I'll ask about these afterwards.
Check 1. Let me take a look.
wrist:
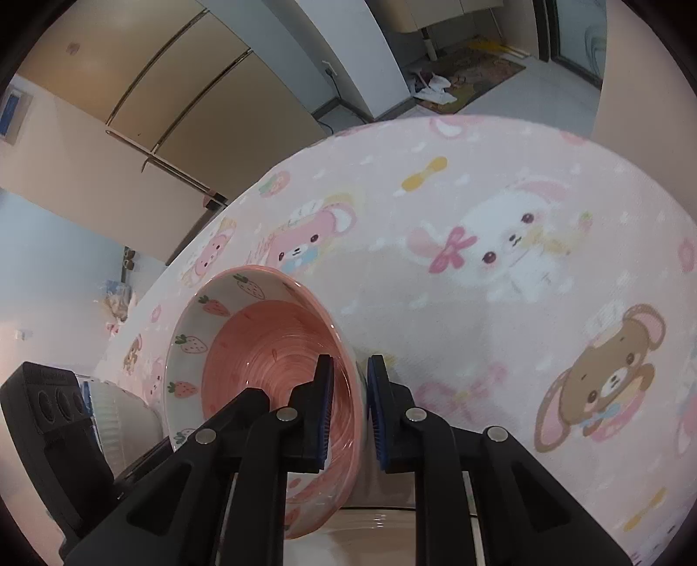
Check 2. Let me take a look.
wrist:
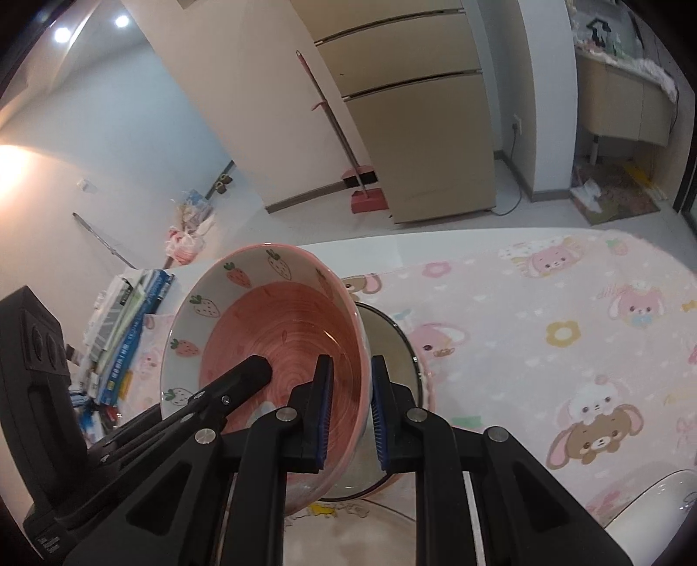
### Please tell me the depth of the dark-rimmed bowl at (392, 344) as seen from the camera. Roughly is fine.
Roughly 14cm.

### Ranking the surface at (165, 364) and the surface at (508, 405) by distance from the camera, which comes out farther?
That would be the surface at (508, 405).

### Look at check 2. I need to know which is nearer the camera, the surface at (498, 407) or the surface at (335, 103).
Closer: the surface at (498, 407)

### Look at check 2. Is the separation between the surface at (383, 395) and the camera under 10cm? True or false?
true

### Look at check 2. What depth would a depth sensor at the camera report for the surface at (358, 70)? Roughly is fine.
It's 68cm away.

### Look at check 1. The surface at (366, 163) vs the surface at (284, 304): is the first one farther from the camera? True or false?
true

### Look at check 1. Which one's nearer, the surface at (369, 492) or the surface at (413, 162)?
The surface at (369, 492) sits closer.

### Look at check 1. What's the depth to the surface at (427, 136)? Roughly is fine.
Depth: 16cm.

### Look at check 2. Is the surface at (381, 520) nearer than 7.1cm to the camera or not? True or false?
false

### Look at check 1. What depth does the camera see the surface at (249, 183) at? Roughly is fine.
The camera is 107cm from the surface at (249, 183).

